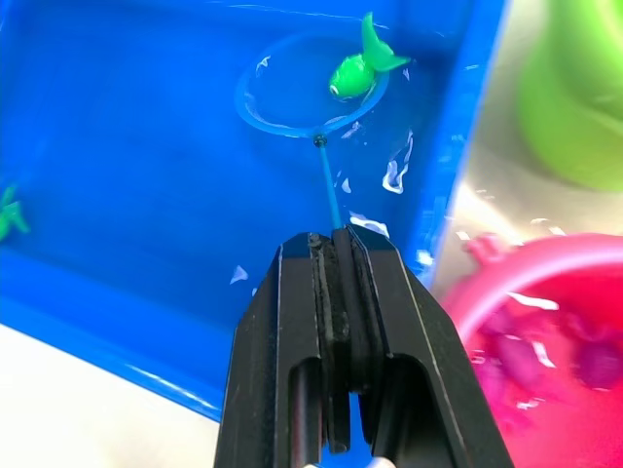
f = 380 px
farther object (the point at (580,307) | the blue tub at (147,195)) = the blue tub at (147,195)
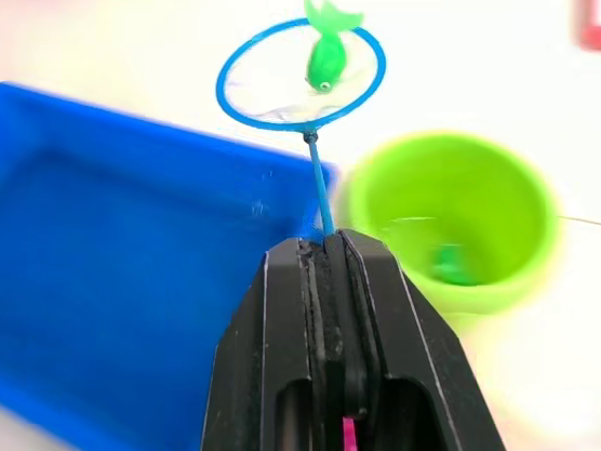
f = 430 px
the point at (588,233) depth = 30.2 cm
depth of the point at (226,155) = 27.1 cm
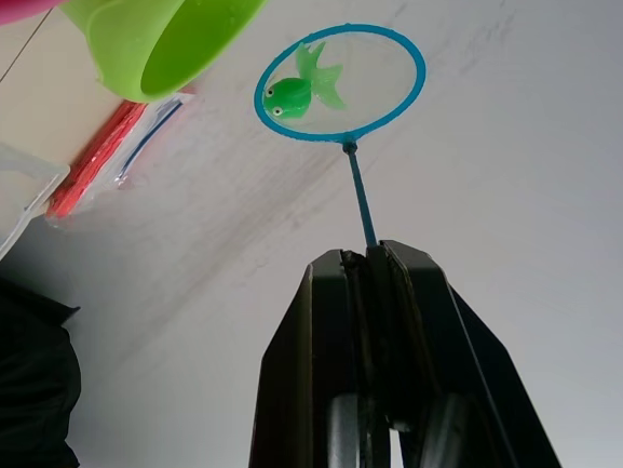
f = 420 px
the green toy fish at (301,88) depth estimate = 16.9 cm
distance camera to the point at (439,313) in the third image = 6.6 cm
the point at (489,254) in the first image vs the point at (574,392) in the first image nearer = the point at (489,254) in the first image
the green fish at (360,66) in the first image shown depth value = 16.8 cm
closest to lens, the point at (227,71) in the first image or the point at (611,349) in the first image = the point at (611,349) in the first image
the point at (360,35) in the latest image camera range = 19.0 cm
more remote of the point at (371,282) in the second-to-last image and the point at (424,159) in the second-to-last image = the point at (424,159) in the second-to-last image
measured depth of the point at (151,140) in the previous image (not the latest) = 29.1 cm
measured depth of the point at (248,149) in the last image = 67.4 cm
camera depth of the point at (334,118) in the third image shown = 19.6 cm
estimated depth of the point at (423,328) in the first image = 6.0 cm
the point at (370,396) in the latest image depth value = 6.7 cm
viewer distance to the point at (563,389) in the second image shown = 24.1 cm
